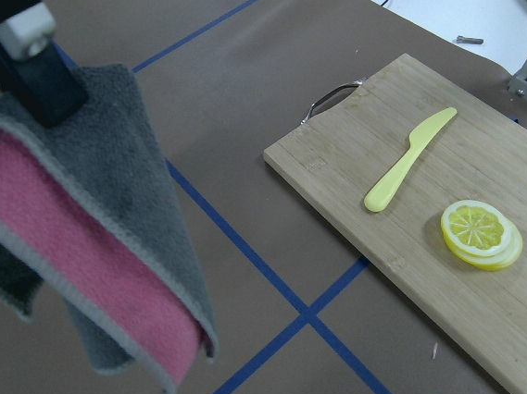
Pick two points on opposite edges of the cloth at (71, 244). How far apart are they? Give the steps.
True span ≈ 12.7 cm
Edges: (24, 109), (116, 370)
Span in pixels = √((116 − 24)² + (370 − 109)²) = 277 px
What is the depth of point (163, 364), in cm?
18.1
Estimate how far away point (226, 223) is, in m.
0.456
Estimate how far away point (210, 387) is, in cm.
37.1
